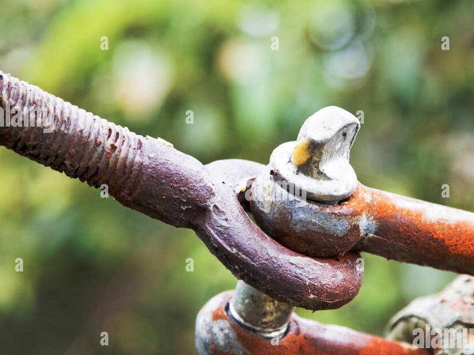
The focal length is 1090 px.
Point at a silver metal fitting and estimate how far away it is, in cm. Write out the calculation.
Location: (319, 157)
Endpoints: (299, 195), (344, 109)
Size in pixels = sqrt((344 - 299)**2 + (195 - 109)**2) = 97 px
Actual size ~ 1.8 cm
Distance = focal length * actual size / size in pixels = 1090 * 1.8 / 97 = 20.2 cm
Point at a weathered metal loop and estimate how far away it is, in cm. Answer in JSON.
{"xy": [432, 248], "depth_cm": 21.5}
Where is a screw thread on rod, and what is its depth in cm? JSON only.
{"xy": [58, 134], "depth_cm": 18.9}
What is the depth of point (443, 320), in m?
0.255
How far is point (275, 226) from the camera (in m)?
0.201
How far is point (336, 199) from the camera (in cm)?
20.1
